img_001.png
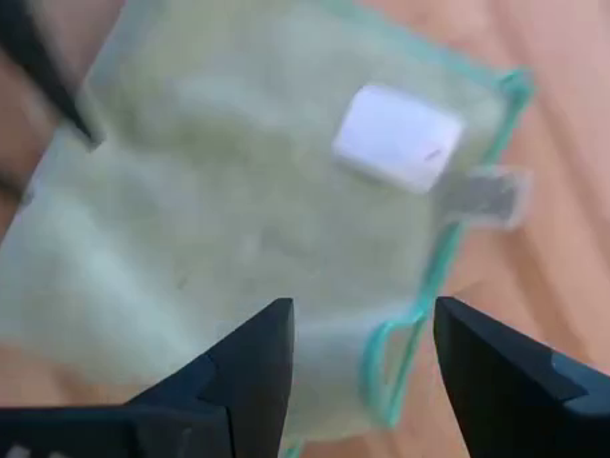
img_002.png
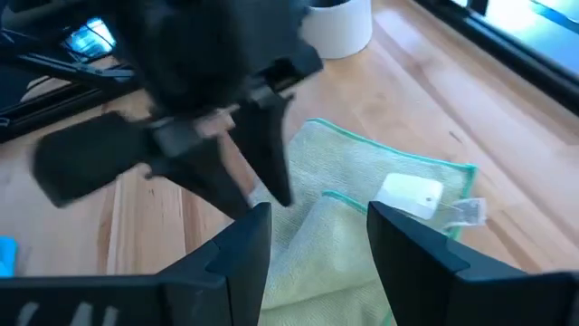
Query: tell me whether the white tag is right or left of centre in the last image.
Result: right
